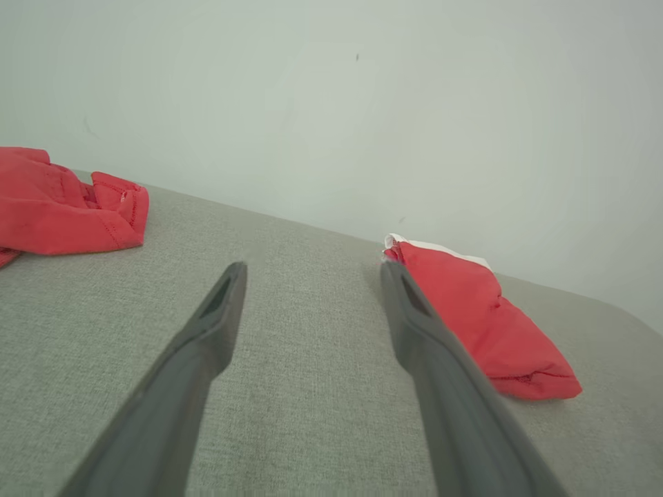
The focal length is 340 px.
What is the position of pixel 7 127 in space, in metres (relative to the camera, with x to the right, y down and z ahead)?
(-0.558, -0.211, 0.540)

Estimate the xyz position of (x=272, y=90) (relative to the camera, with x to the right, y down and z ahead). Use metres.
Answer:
(-0.097, -0.263, 0.564)

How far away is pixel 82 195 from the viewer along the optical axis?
341 millimetres

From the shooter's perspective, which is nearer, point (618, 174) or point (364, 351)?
point (364, 351)

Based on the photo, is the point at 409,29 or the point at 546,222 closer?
the point at 409,29

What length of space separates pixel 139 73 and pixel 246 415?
0.573 meters

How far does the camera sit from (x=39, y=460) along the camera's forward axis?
14.6 centimetres

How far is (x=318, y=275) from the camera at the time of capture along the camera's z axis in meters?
0.355

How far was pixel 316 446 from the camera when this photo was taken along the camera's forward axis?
0.196m

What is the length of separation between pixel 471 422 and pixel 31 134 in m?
0.768

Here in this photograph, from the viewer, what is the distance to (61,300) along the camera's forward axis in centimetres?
22.5

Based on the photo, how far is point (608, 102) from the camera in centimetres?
62.8

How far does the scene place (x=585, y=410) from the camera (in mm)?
300

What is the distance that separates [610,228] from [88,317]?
3.047 feet

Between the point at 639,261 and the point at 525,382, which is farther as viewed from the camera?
the point at 639,261

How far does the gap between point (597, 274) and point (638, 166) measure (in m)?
0.244

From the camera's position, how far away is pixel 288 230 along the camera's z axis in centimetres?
44.2
